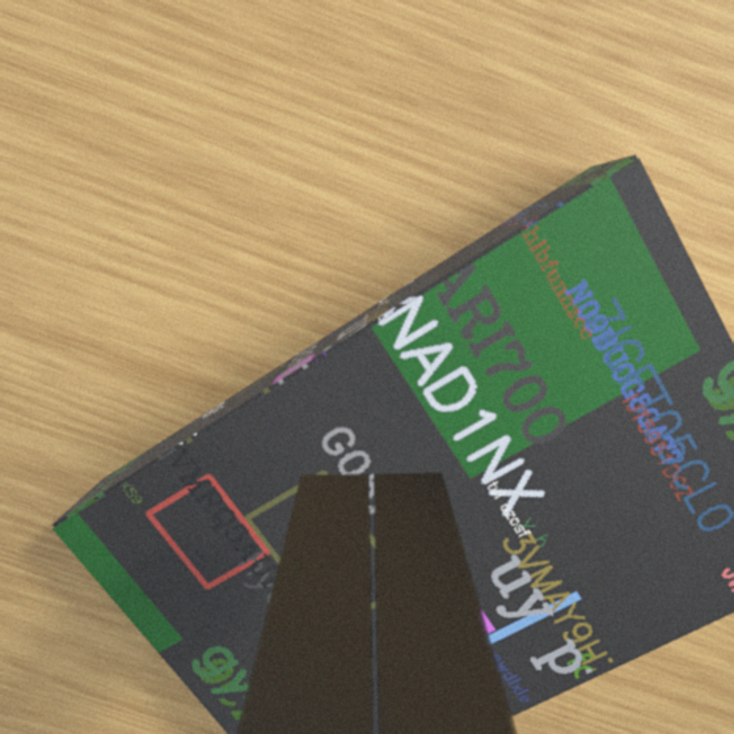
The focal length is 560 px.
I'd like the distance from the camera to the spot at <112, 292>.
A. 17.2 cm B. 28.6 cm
A. 17.2 cm
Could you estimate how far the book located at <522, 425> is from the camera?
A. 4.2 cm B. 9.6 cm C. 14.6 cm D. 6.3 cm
C. 14.6 cm
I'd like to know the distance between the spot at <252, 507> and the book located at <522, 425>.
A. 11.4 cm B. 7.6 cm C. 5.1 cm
B. 7.6 cm
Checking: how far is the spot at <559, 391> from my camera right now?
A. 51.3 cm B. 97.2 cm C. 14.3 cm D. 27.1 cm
C. 14.3 cm
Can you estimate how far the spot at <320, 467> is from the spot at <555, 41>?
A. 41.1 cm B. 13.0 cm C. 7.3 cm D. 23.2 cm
B. 13.0 cm
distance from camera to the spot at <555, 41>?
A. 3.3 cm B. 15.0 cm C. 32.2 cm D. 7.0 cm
B. 15.0 cm
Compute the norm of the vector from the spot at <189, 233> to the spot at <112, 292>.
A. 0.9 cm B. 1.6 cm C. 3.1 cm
C. 3.1 cm
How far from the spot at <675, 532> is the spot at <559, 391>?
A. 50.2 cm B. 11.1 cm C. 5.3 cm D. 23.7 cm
C. 5.3 cm
